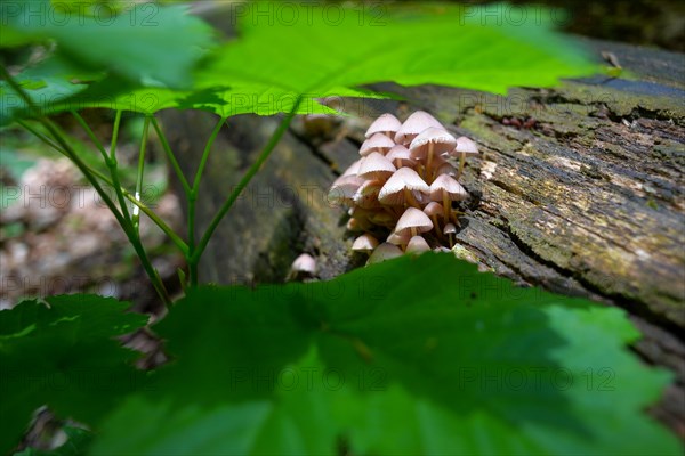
Input: Does the cluster of mushrooms measure wider than 20 centimetres across?
[A] No
[B] Yes
Output: [A] No
